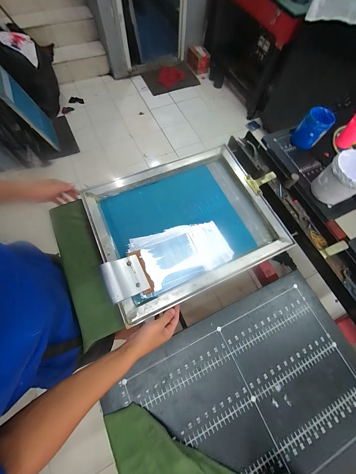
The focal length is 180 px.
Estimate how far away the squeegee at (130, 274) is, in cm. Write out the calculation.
Edges: (105, 286), (146, 270)
Physical span ≈ 11.2 cm
Span in the image = √((146 − 105)² + (286 − 270)²) = 44 px
Depth = focal length × physical span ÷ span in the image = 180 × 11.2 ÷ 44 = 45.8 cm
